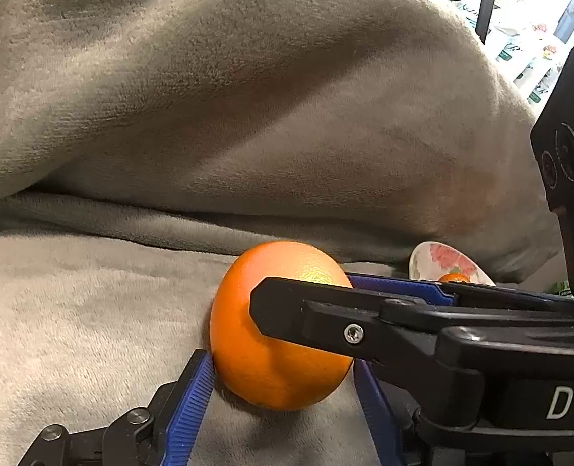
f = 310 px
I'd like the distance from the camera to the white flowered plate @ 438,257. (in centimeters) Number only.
25.9
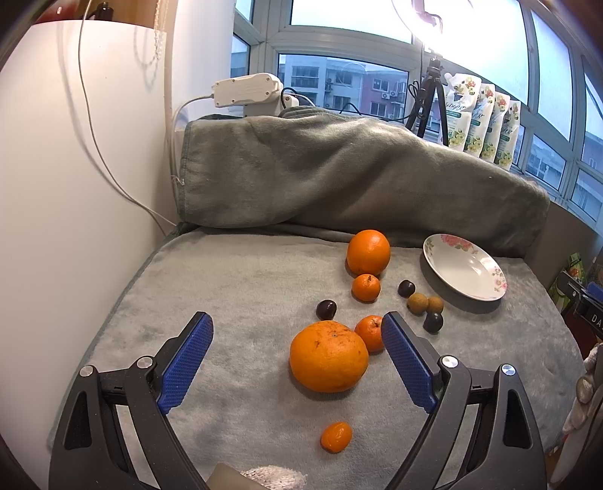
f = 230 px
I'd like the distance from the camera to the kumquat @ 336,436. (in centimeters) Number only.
13.7
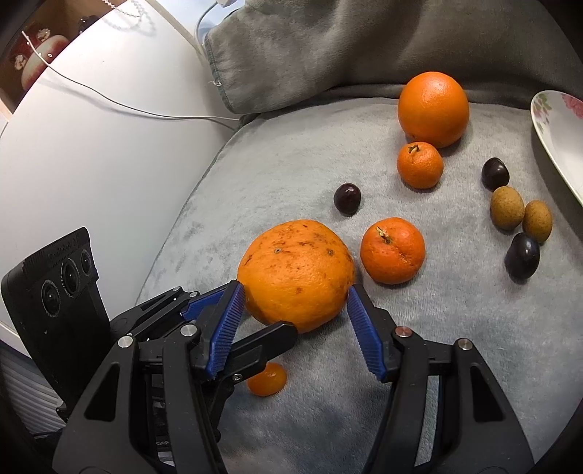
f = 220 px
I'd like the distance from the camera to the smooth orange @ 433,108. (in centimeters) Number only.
12.3
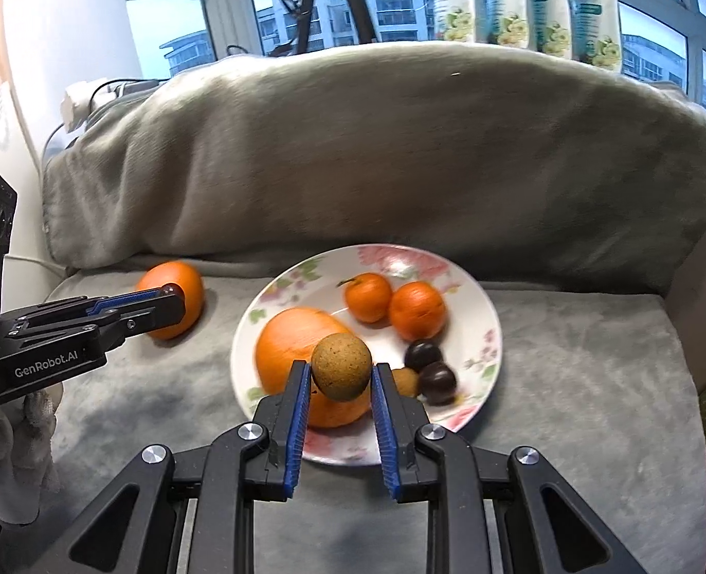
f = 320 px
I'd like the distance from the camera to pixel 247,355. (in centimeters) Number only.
20.4
